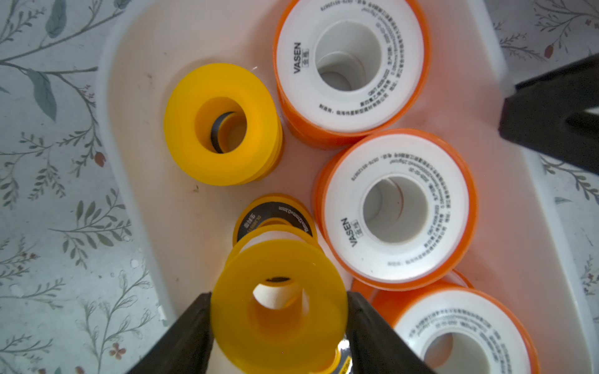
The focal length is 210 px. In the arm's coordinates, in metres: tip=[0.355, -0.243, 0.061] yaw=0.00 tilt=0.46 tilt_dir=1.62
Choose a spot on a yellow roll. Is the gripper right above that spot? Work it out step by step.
Yellow roll: at (219, 88)
Where the gripper would land: (286, 292)
Gap right in the image ≈ -0.034 m
Gap up in the image ≈ 0.098 m
Image right, in the arm's axes = (cos(yaw), sin(yaw)) = (cos(0.00), sin(0.00)) = (1.000, 0.000)
Image up, in the arm's axes = (-sin(yaw), cos(yaw)) = (0.000, 1.000)
Move = gap right * image right + gap up * image up = -0.034 * (1.000, 0.000) + 0.098 * (0.000, 1.000) = (-0.034, 0.098) m
New position = tip + move = (0.355, -0.243) + (-0.034, 0.098) = (0.321, -0.145) m
Length of the move = sqrt((-0.034)^2 + 0.098^2) = 0.104 m
Lined up (within 0.02 m)? 0.104 >= 0.02, so no
